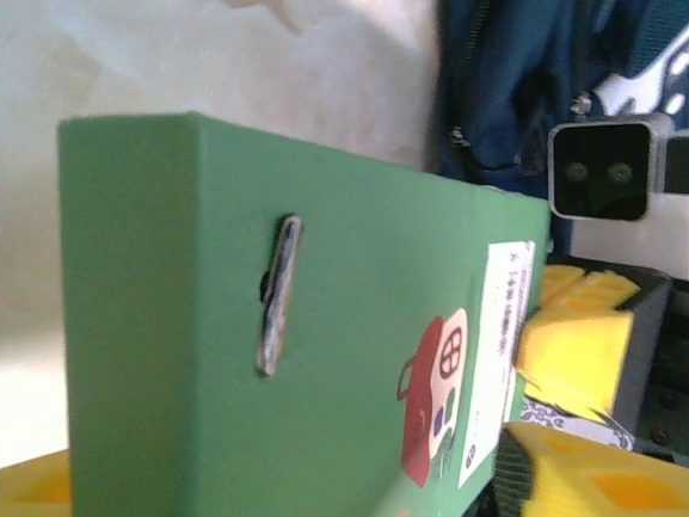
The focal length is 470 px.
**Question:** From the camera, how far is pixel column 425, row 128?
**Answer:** 23.3 centimetres

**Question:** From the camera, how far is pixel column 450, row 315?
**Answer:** 9.5 centimetres

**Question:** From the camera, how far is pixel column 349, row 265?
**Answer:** 6.2 centimetres

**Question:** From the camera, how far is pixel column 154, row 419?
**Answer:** 4.2 centimetres

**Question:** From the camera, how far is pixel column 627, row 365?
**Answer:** 15.1 centimetres

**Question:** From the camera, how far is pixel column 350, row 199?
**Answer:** 6.1 centimetres

